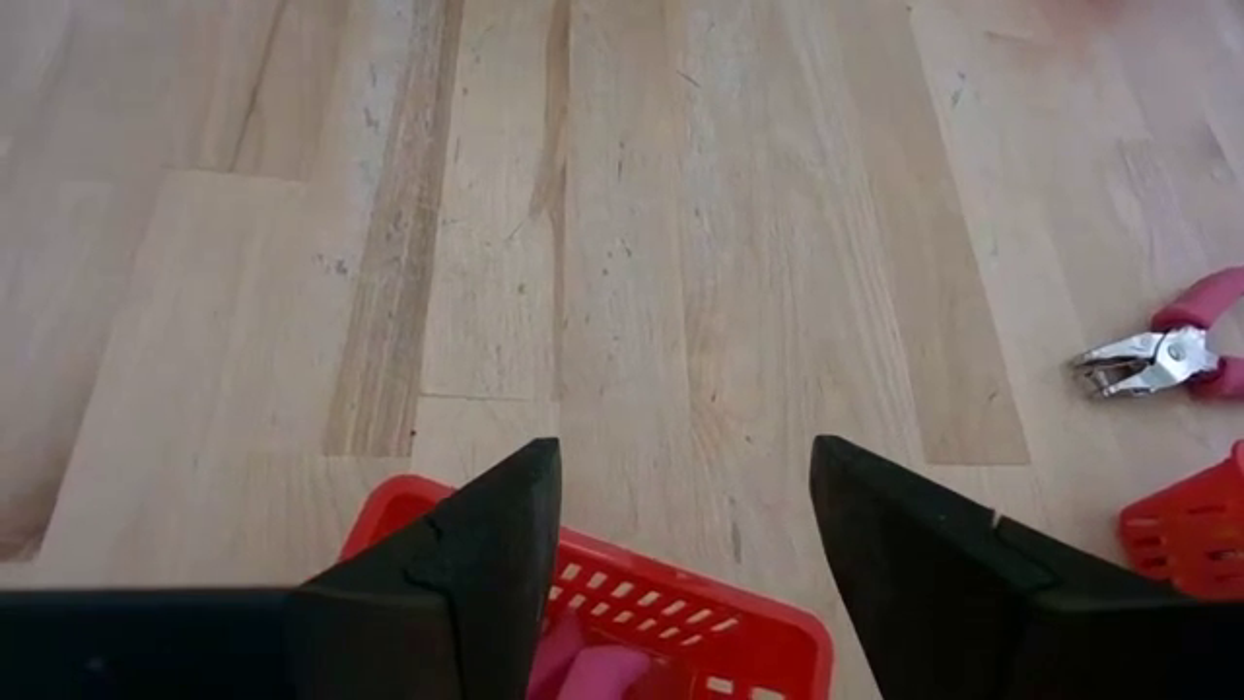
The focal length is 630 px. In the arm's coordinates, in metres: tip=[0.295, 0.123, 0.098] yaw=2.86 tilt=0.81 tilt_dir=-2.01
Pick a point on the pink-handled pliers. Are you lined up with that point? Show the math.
Pink-handled pliers: pixel (1155, 360)
Going straight down, the gripper lands at: (604, 545)
Gap right in the image: about 0.230 m
Gap up in the image: about 0.078 m
Image right, in the arm's axes = (cos(yaw), sin(yaw)) = (cos(2.86), sin(2.86)) = (-0.961, 0.278)
Image up, in the arm's axes = (-sin(yaw), cos(yaw)) = (-0.278, -0.961)
Move = gap right * image right + gap up * image up = 0.230 * (-0.961, 0.278) + 0.078 * (-0.278, -0.961) = (-0.243, -0.011) m
Target = tip + move = (0.295, 0.123) + (-0.243, -0.011) = (0.052, 0.112) m
Distance to move = sqrt((-0.243)^2 + (-0.011)^2) = 0.243 m
Lined up (within 0.02 m)? 0.243 >= 0.02, so no
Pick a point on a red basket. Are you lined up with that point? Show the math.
Red basket: pixel (735, 644)
Going straight down, the gripper lands at: (604, 545)
Gap right in the image: about 0.029 m
Gap up in the image: about -0.029 m
Image right, in the arm's axes = (cos(yaw), sin(yaw)) = (cos(2.86), sin(2.86)) = (-0.961, 0.278)
Image up, in the arm's axes = (-sin(yaw), cos(yaw)) = (-0.278, -0.961)
Move = gap right * image right + gap up * image up = 0.029 * (-0.961, 0.278) + (-0.029) * (-0.278, -0.961) = (-0.020, 0.036) m
Target = tip + move = (0.295, 0.123) + (-0.020, 0.036) = (0.275, 0.159) m
Distance to move = sqrt((-0.020)^2 + 0.036^2) = 0.041 m
Lined up (within 0.02 m)? 0.041 >= 0.02, so no
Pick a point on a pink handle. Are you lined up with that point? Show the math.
Pink handle: pixel (1211, 294)
Going straight down, the gripper lands at: (604, 545)
Gap right in the image: about 0.273 m
Gap up in the image: about 0.113 m
Image right, in the arm's axes = (cos(yaw), sin(yaw)) = (cos(2.86), sin(2.86)) = (-0.961, 0.278)
Image up, in the arm's axes = (-sin(yaw), cos(yaw)) = (-0.278, -0.961)
Move = gap right * image right + gap up * image up = 0.273 * (-0.961, 0.278) + 0.113 * (-0.278, -0.961) = (-0.294, -0.033) m
Target = tip + move = (0.295, 0.123) + (-0.294, -0.033) = (0.001, 0.090) m
Distance to move = sqrt((-0.294)^2 + (-0.033)^2) = 0.296 m
Lined up (within 0.02 m)? 0.296 >= 0.02, so no
